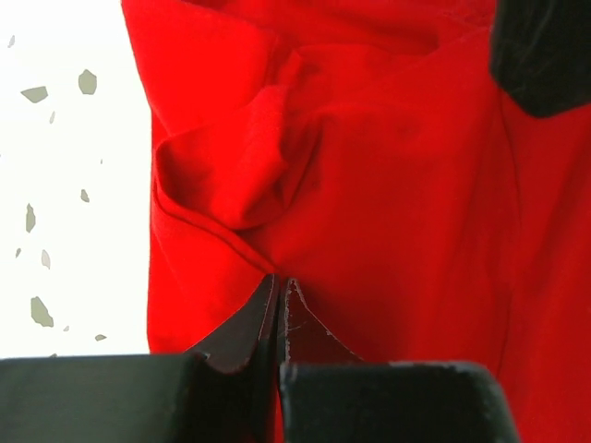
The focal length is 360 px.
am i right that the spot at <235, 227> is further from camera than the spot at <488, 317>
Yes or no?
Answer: Yes
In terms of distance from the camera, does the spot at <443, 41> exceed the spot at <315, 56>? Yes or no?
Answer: No
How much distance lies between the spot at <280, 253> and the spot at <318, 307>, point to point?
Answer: 2.7 cm
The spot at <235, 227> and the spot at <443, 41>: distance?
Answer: 10.3 cm
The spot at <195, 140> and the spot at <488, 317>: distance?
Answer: 12.5 cm
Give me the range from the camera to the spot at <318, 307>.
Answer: 14.5 cm
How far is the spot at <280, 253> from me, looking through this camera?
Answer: 14.8 cm
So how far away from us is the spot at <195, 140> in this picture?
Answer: 14.1 cm
